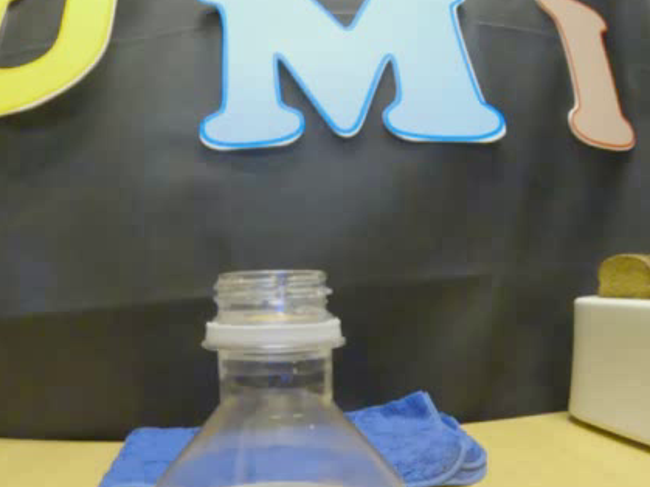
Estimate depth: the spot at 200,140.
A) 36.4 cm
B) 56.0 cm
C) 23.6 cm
B
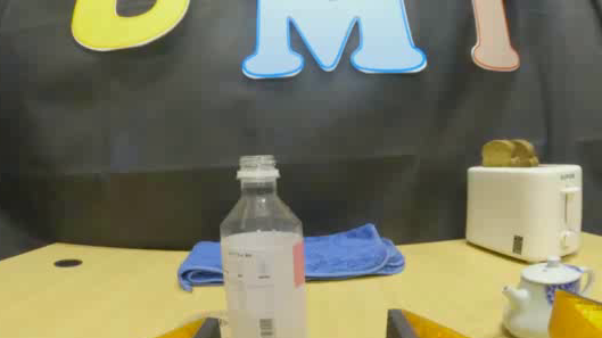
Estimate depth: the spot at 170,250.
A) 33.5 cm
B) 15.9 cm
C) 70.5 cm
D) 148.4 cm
C
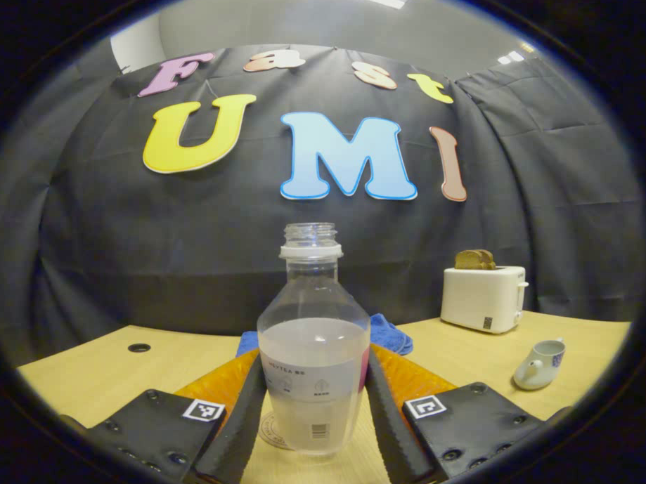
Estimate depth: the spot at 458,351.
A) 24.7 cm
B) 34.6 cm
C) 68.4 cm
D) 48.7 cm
B
